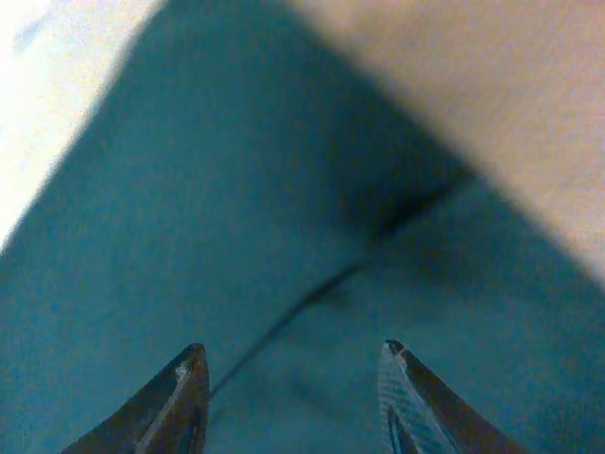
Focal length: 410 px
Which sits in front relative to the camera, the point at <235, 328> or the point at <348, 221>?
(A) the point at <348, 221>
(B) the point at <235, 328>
A

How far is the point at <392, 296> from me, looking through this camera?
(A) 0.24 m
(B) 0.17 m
B

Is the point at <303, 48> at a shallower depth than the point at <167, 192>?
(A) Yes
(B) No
A

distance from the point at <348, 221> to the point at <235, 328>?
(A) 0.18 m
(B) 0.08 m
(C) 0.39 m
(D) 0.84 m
B

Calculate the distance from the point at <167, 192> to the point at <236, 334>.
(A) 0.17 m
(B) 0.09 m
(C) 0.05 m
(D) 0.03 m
B

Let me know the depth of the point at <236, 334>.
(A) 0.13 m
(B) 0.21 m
B

